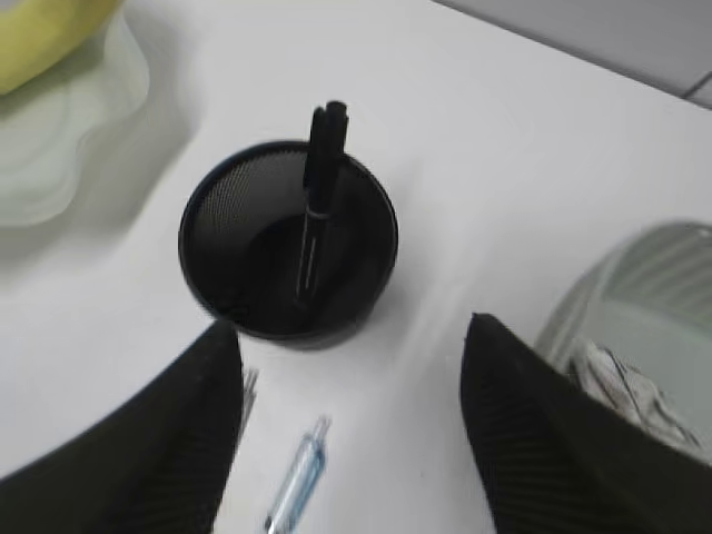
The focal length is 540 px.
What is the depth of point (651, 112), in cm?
32.1
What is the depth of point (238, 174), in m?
0.21
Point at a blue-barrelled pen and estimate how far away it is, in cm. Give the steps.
Pixel: (298, 473)
Opposite edges: (287, 471), (317, 484)
Size in pixels = sqrt((317 - 287)^2 + (484 - 471)^2) = 33 px
Real size: about 1.6 cm
Depth = focal length * real size / size in pixels = 540 * 1.6 / 33 = 26.2 cm
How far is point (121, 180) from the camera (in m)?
0.31
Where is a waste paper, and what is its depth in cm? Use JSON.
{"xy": [623, 383], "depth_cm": 26.4}
